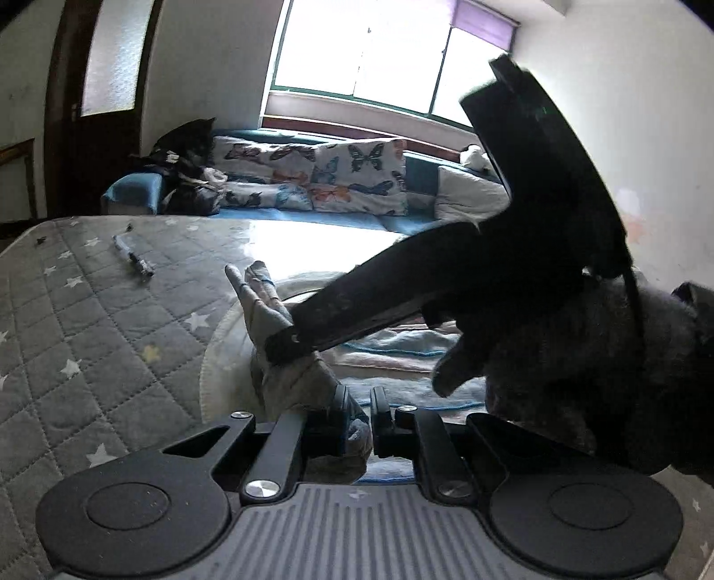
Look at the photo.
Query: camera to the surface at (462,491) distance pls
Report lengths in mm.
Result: 60 mm
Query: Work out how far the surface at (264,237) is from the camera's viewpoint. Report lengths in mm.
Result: 504 mm
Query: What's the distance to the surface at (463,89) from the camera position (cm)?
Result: 255.2 cm
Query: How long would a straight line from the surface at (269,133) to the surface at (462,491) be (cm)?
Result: 217.2 cm
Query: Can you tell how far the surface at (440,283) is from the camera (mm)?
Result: 126 mm
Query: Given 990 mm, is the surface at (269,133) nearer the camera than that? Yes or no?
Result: No
